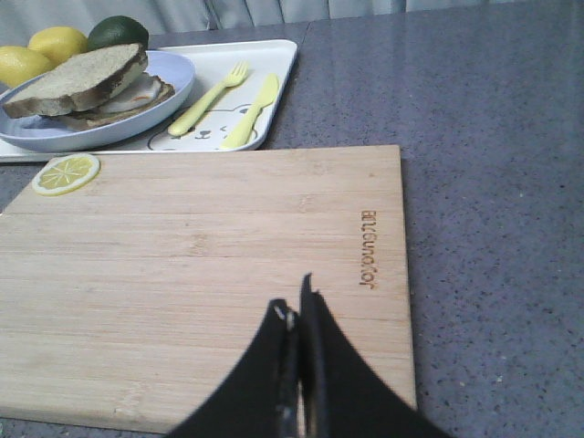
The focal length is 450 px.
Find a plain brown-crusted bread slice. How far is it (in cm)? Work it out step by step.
Position in the image: (86, 81)
Edges: (21, 116), (143, 49)
Apparent size = √((143 − 21)² + (116 − 49)²) = 139 px
Real size ≈ 14.6 cm
Depth = focal length × real size / apparent size = 450 × 14.6 / 139 = 47.3 cm
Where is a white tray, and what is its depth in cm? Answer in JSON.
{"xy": [270, 55], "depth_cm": 58.6}
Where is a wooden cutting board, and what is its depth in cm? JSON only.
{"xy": [140, 277], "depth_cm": 29.8}
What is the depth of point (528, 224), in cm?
30.9
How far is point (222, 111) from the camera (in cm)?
48.7
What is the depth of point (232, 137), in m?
0.43
